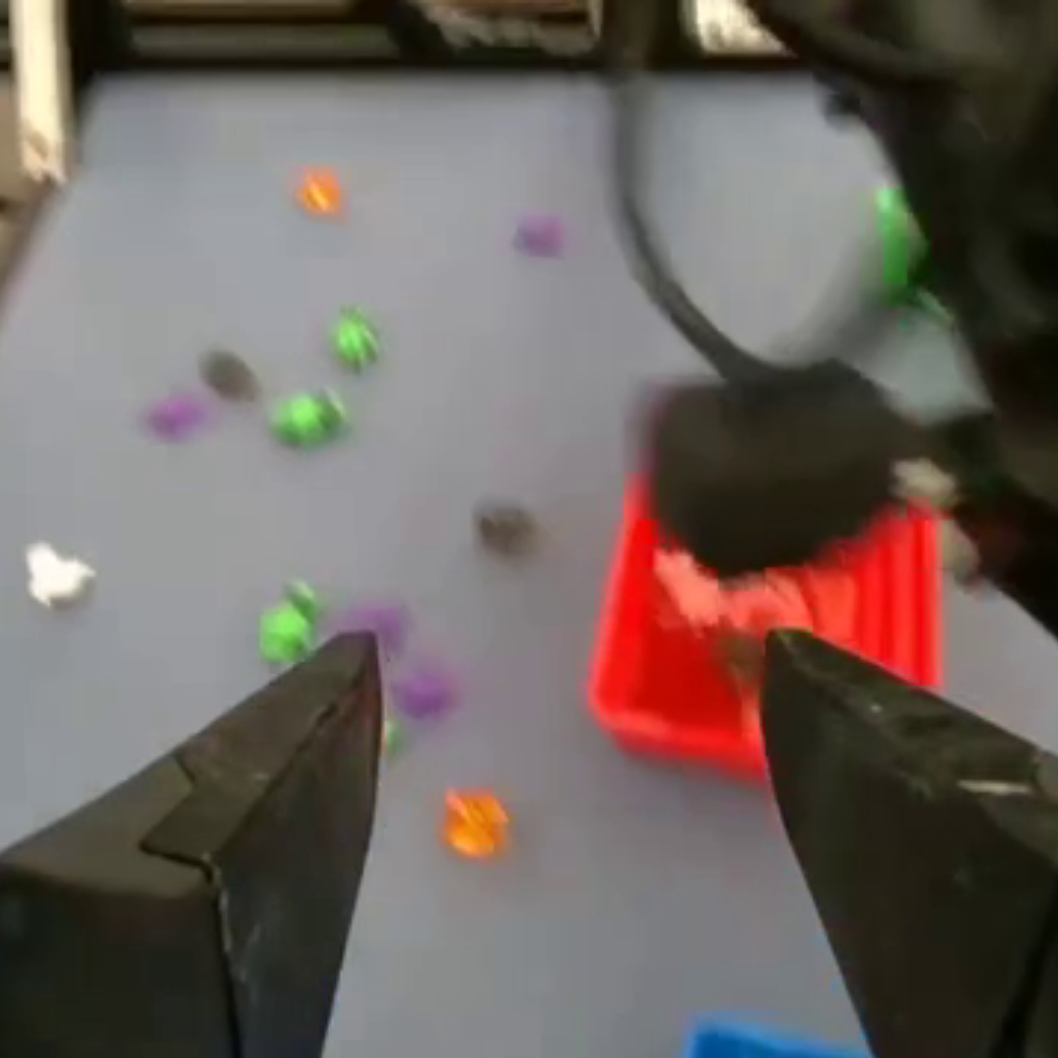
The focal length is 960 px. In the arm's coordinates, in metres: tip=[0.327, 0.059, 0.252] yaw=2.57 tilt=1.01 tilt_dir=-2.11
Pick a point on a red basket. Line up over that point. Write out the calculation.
Red basket: at (663, 693)
Where the gripper would land: (551, 1053)
Gap right in the image ≈ 0.050 m
Gap up in the image ≈ 0.126 m
Image right, in the arm's axes = (cos(yaw), sin(yaw)) = (cos(2.57), sin(2.57)) = (-0.841, 0.541)
Image up, in the arm's axes = (-sin(yaw), cos(yaw)) = (-0.541, -0.841)
Move = gap right × image right + gap up × image up = 0.050 × (-0.841, 0.541) + 0.126 × (-0.541, -0.841) = (-0.110, -0.079) m
Goal = tip + move = (0.327, 0.059) + (-0.110, -0.079) = (0.217, -0.020) m
Distance to move = √((-0.110)² + (-0.079)²) = 0.135 m
Lined up before moving (within 0.02 m)? 0.135 ≥ 0.02, so no
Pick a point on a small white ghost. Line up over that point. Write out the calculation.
Small white ghost: at (57, 574)
Where the gripper would land: (551, 1053)
Gap right in the image ≈ -0.207 m
Gap up in the image ≈ 0.183 m
Image right, in the arm's axes = (cos(yaw), sin(yaw)) = (cos(2.57), sin(2.57)) = (-0.841, 0.541)
Image up, in the arm's axes = (-sin(yaw), cos(yaw)) = (-0.541, -0.841)
Move = gap right × image right + gap up × image up = -0.207 × (-0.841, 0.541) + 0.183 × (-0.541, -0.841) = (0.075, -0.266) m
Goal = tip + move = (0.327, 0.059) + (0.075, -0.266) = (0.402, -0.207) m
Distance to move = √(0.075² + (-0.266)²) = 0.276 m
Lined up before moving (within 0.02 m)? 0.276 ≥ 0.02, so no
